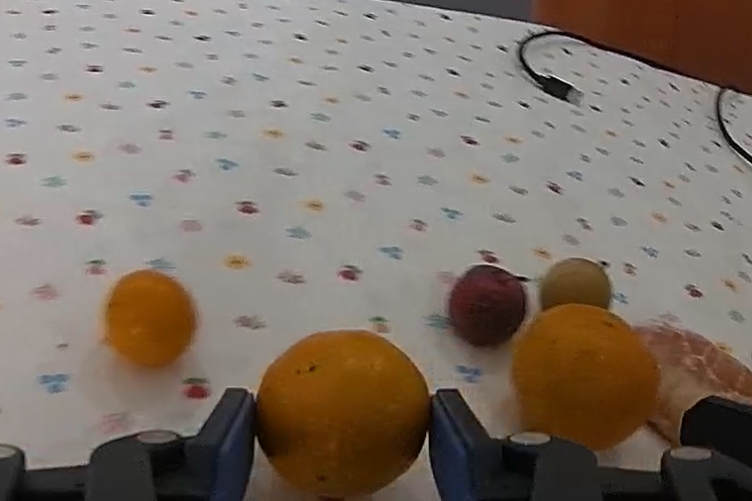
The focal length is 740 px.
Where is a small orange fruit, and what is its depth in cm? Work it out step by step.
Position in the image: (147, 305)
Edge pixels: (107, 297), (192, 340)
Span in the image = sqrt((192 - 107)^2 + (340 - 297)^2) = 95 px
Actual span: about 2.5 cm
Depth = focal length * actual span / span in the image = 740 * 2.5 / 95 = 19.5 cm
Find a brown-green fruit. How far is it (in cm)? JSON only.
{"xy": [577, 278], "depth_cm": 23.5}
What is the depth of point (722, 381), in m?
0.21
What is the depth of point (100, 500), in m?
0.08
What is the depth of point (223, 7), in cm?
42.9
